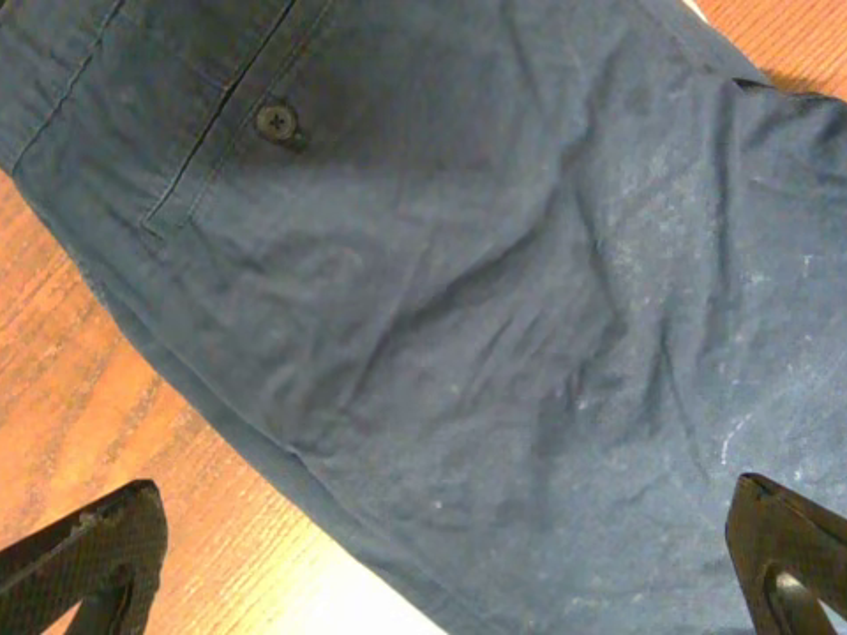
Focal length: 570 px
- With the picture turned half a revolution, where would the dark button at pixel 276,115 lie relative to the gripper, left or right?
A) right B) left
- A) right
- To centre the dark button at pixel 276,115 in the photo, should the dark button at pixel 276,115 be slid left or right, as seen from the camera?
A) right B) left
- A) right
